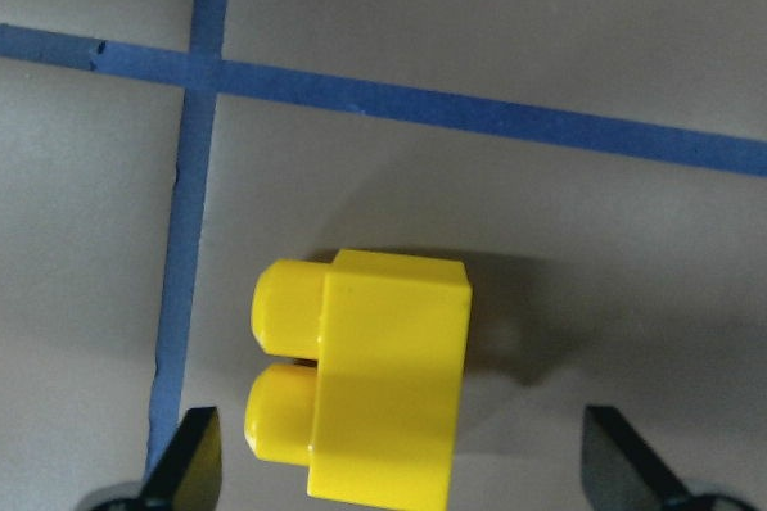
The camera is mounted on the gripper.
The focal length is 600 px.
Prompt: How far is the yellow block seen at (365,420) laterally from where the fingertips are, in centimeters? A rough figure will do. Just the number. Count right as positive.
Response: -1

